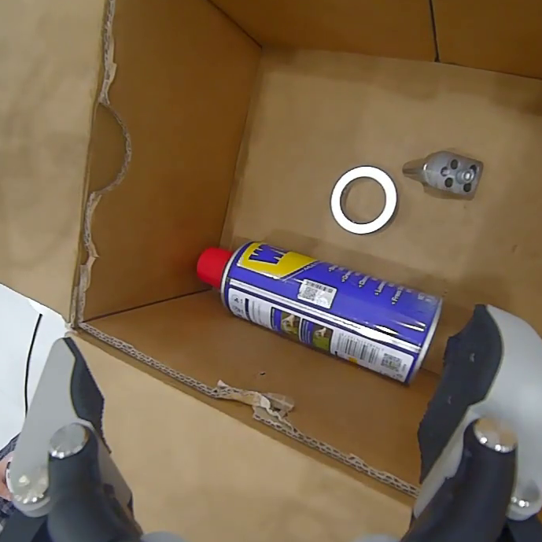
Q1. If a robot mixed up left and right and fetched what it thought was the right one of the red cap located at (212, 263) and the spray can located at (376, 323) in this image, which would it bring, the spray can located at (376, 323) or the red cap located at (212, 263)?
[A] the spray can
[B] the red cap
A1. [B]

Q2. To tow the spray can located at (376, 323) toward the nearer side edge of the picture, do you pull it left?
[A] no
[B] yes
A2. [A]

